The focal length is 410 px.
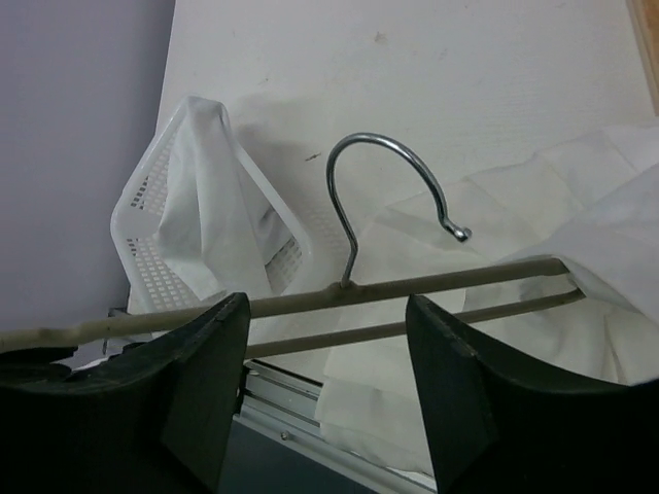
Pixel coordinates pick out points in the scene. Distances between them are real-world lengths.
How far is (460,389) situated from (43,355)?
0.188m

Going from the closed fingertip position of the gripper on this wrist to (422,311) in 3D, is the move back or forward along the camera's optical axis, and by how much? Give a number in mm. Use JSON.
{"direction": "back", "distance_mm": 26}

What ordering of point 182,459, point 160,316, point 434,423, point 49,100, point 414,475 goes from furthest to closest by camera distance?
point 49,100
point 414,475
point 160,316
point 434,423
point 182,459

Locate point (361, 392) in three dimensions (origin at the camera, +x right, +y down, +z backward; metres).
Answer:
(0.038, 0.164, -0.450)

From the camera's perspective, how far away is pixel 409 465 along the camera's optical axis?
0.391 metres

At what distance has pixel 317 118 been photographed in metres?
0.555

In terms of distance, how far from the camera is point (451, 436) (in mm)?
94

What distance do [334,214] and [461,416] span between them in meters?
0.441

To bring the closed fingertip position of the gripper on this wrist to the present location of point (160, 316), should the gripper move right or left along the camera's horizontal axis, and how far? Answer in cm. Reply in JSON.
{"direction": "left", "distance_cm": 6.8}

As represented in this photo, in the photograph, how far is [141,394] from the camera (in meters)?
0.070

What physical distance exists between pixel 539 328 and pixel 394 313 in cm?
14.7

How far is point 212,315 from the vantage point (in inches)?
4.66

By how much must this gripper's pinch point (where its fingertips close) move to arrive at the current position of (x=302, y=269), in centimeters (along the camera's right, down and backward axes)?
(-2.2, 0.5, -25.9)

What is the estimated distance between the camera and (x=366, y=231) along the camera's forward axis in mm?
488

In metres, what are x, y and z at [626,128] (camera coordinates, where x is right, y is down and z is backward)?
(0.227, -0.089, -0.304)

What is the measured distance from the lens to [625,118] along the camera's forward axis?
0.352 metres

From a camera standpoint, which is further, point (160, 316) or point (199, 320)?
point (160, 316)

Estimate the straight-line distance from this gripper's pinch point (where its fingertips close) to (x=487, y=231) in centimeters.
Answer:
26.4

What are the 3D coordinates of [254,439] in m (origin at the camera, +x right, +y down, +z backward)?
(-0.099, 0.267, -0.553)

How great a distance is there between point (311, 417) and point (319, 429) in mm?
18

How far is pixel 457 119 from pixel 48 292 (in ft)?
2.359

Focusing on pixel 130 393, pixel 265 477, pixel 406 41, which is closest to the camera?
pixel 130 393

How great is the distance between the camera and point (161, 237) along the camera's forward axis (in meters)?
0.526

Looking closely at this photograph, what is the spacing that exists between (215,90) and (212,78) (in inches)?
1.06

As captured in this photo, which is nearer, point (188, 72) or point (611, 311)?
point (611, 311)

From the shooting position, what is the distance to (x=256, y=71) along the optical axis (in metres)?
0.638

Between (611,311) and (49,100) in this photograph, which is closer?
(611,311)
